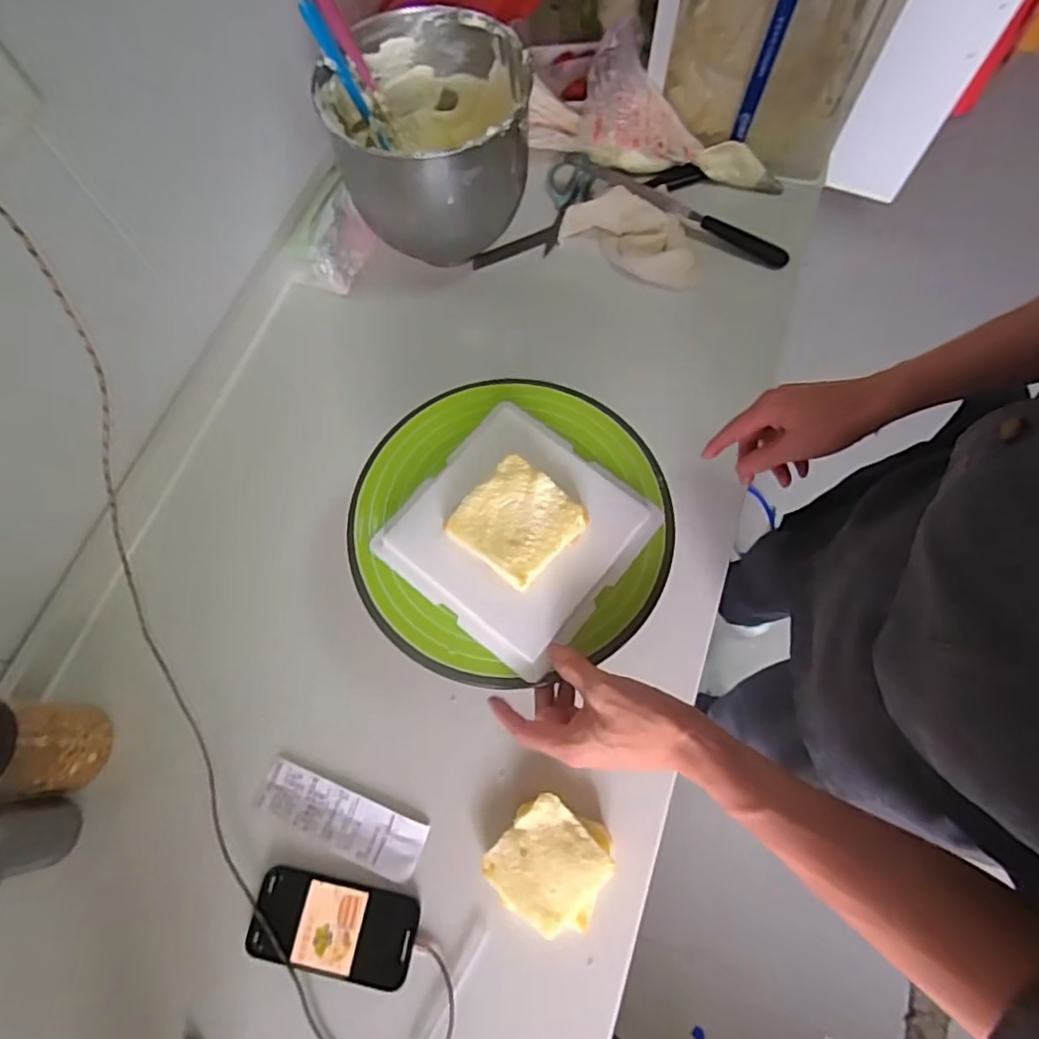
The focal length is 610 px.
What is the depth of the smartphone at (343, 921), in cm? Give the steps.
Edge pixels: (256, 902), (415, 944)
True span across the line of sight ≈ 14.9 cm
Apparent span = √((415 - 256)² + (944 - 902)²) = 164 px
Depth = focal length × true span / apparent span = 610 × 14.9 / 164 = 55.4 cm
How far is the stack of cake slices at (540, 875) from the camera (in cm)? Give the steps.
Edge pixels: (489, 849), (588, 926)
True span across the line of sight ≈ 11.6 cm
Apparent span = √((588 - 489)² + (926 - 849)²) = 125 px
Depth = focal length × true span / apparent span = 610 × 11.6 / 125 = 56.6 cm
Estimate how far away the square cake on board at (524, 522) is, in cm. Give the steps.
Edge pixels: (476, 485), (557, 556)
True span across the line of sight ≈ 9.2 cm
Apparent span = √((557 - 476)² + (556 - 485)²) = 108 px
Depth = focal length × true span / apparent span = 610 × 9.2 / 108 = 52.0 cm
